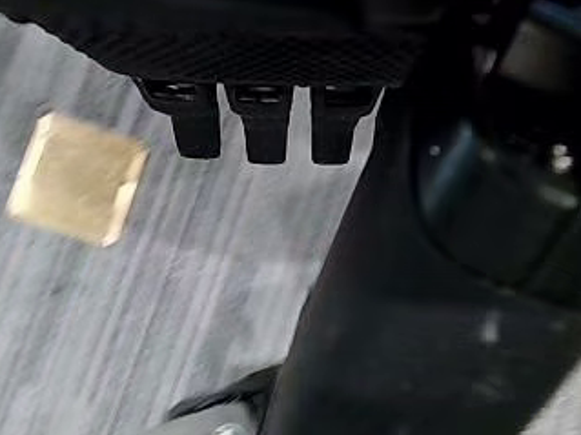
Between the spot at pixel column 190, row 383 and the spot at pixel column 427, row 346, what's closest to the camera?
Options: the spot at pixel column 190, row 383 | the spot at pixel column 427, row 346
the spot at pixel column 427, row 346
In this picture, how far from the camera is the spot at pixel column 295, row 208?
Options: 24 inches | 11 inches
24 inches
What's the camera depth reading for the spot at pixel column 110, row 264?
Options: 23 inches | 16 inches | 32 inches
23 inches
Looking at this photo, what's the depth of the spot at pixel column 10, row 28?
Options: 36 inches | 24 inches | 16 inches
24 inches
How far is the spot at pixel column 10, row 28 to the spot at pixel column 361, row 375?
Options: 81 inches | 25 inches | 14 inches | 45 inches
25 inches
